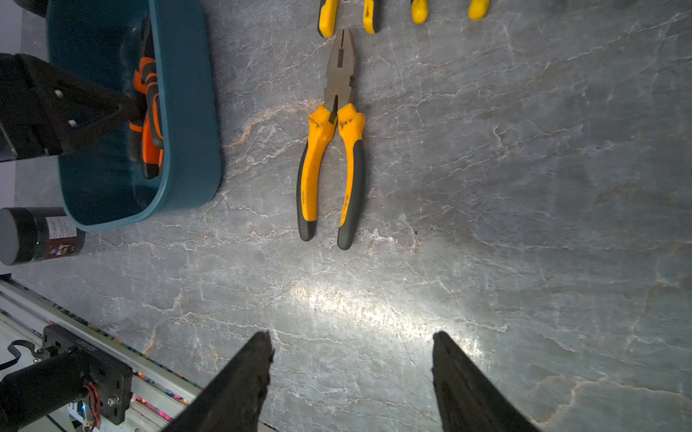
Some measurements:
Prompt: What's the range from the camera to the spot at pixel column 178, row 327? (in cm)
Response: 28.3cm

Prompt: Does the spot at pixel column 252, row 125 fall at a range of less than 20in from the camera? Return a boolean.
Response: true

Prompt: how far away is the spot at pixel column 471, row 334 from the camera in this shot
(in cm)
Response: 17.9cm

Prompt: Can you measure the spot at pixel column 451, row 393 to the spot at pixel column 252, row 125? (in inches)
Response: 9.8in

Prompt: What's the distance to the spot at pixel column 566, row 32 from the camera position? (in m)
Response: 0.158m

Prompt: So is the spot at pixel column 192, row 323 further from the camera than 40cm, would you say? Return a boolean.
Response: false

